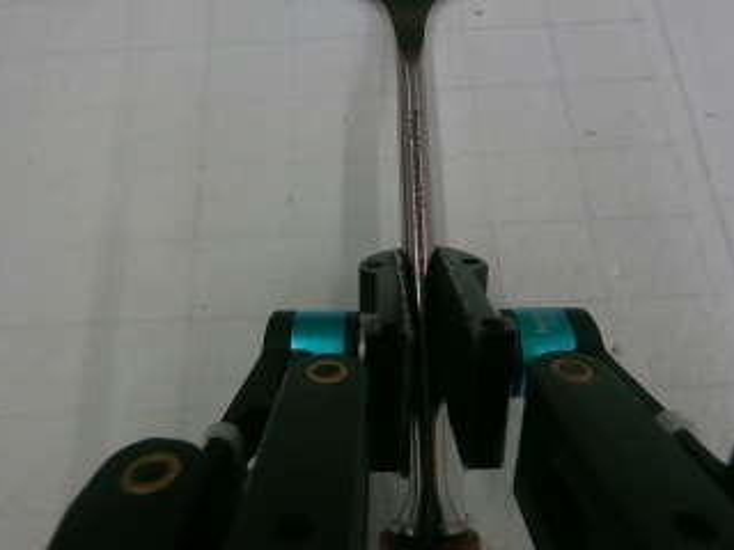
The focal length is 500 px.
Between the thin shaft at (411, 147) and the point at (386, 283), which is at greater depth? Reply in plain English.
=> Comparing how far the thin shaft at (411, 147) and the point at (386, 283) are from the camera, the farther is the thin shaft at (411, 147).
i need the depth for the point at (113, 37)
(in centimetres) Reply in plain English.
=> From the look of it, the point at (113, 37) is 14.2 cm from the camera.
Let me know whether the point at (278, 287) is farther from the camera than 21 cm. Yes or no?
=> no
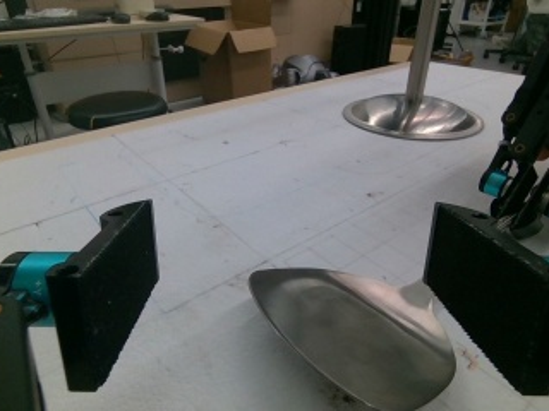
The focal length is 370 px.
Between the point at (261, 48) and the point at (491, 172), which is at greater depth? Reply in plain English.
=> Comparing how far the point at (261, 48) and the point at (491, 172) are from the camera, the farther is the point at (261, 48).
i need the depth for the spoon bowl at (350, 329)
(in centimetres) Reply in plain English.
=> From the look of it, the spoon bowl at (350, 329) is 16.1 cm from the camera.
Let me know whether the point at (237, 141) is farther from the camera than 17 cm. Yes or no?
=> yes
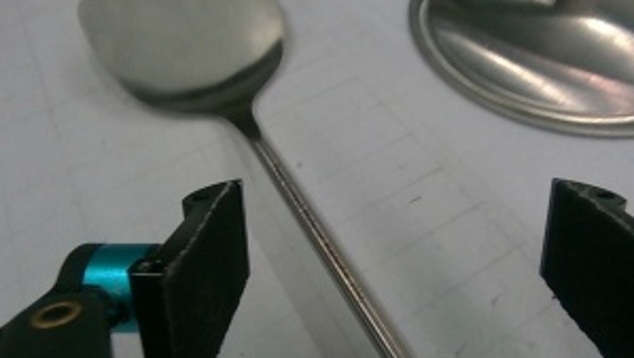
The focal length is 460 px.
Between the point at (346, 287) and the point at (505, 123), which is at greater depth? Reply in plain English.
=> Comparing how far the point at (346, 287) and the point at (505, 123) are from the camera, the farther is the point at (505, 123).
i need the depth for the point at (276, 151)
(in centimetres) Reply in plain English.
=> From the look of it, the point at (276, 151) is 17.8 cm from the camera.
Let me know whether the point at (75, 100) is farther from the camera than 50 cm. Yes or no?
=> no
